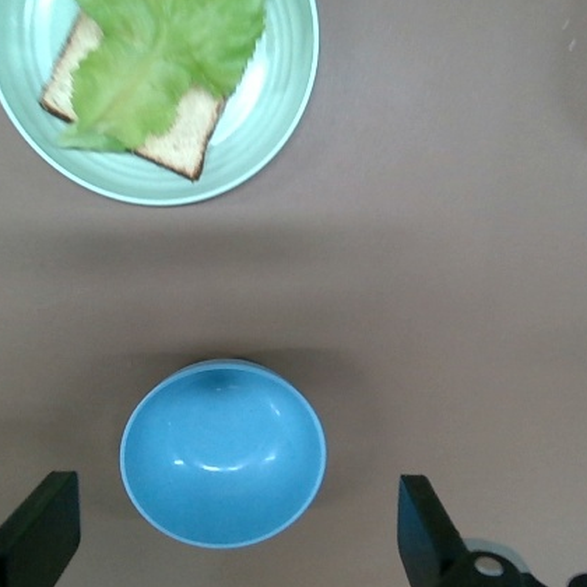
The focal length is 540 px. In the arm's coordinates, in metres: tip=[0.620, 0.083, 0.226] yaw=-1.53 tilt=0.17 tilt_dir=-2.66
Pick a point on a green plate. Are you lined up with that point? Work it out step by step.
Green plate: at (27, 3)
Spot straight below the gripper: (237, 293)
Offset right in the picture: about -0.119 m
Offset up in the picture: about 0.187 m
Picture right, in the arm's axes = (cos(yaw), sin(yaw)) = (cos(-1.53), sin(-1.53)) = (0.041, -0.999)
Picture up, in the arm's axes = (-sin(yaw), cos(yaw)) = (0.999, 0.041)
Move = offset right * picture right + offset up * picture up = -0.119 * (0.041, -0.999) + 0.187 * (0.999, 0.041) = (0.182, 0.127) m
New position = tip + move = (0.620, 0.083) + (0.182, 0.127) = (0.802, 0.210) m
Distance to move = sqrt(0.182^2 + 0.127^2) = 0.222 m
Lined up (within 0.02 m)? 0.222 >= 0.02, so no
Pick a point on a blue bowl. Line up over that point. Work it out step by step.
Blue bowl: at (222, 453)
Spot straight below the gripper: (237, 293)
Offset right in the picture: about -0.015 m
Offset up in the picture: about -0.117 m
Picture right, in the arm's axes = (cos(yaw), sin(yaw)) = (cos(-1.53), sin(-1.53)) = (0.041, -0.999)
Picture up, in the arm's axes = (-sin(yaw), cos(yaw)) = (0.999, 0.041)
Move = offset right * picture right + offset up * picture up = -0.015 * (0.041, -0.999) + (-0.117) * (0.999, 0.041) = (-0.117, 0.010) m
New position = tip + move = (0.620, 0.083) + (-0.117, 0.010) = (0.503, 0.093) m
Distance to move = sqrt((-0.117)^2 + 0.010^2) = 0.117 m
Lined up already (within 0.02 m)? 0.117 >= 0.02, so no
